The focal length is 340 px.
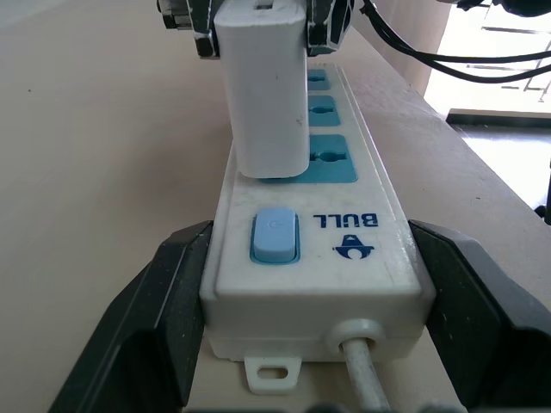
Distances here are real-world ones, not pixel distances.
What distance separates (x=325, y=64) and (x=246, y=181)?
0.13 meters

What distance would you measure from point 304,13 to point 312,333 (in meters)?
0.08

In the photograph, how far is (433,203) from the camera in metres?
0.17

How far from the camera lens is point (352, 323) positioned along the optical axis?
0.271ft

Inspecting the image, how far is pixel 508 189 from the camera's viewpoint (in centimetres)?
17.5

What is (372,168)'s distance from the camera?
0.390 feet

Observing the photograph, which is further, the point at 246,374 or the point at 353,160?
the point at 353,160

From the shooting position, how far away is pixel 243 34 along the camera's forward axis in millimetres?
75

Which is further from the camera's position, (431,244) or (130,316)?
(431,244)

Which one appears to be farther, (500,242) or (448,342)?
(500,242)

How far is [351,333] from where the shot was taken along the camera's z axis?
8.2 cm

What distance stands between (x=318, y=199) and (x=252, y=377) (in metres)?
0.06

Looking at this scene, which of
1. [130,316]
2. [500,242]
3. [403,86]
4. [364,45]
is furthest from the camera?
[364,45]

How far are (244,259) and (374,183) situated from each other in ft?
0.17

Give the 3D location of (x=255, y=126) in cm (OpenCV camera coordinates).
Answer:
(-0.6, -2.2, 9.2)

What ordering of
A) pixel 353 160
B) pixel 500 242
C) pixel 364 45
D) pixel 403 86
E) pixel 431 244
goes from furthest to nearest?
pixel 364 45 > pixel 403 86 > pixel 500 242 > pixel 353 160 > pixel 431 244

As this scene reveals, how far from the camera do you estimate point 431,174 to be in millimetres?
187

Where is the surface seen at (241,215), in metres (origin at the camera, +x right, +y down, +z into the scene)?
(-0.010, 0.002, 0.100)

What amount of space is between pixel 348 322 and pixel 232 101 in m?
0.06

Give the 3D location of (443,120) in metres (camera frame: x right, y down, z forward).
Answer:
(0.118, -0.062, 0.237)

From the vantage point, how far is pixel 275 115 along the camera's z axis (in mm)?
90

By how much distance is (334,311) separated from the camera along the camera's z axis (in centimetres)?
8.2

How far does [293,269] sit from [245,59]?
5.1 cm
